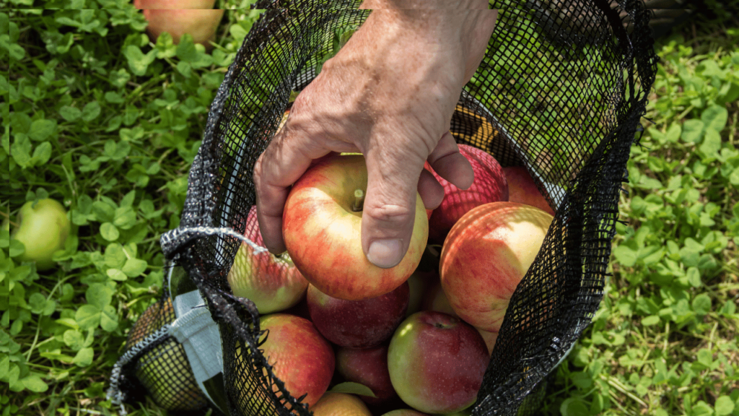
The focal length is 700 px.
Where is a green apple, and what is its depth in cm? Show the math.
Pixel: (41, 231)
Endpoints: (37, 269), (45, 199)
Size in the image = √((45 − 37)² + (269 − 199)²) = 70 px
Real size ≈ 5.9 cm
Distance = focal length × real size ÷ size in the image = 700 × 5.9 ÷ 70 = 59.0 cm
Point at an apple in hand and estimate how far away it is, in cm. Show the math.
Pixel: (340, 231)
Endpoints: (304, 173), (381, 293)
Size in the image = √((381 − 304)² + (293 − 173)²) = 143 px
Real size ≈ 8.0 cm
Distance = focal length × real size ÷ size in the image = 700 × 8.0 ÷ 143 = 39.2 cm
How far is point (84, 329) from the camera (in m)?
0.564
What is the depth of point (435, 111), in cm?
37.1
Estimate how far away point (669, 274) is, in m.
0.616
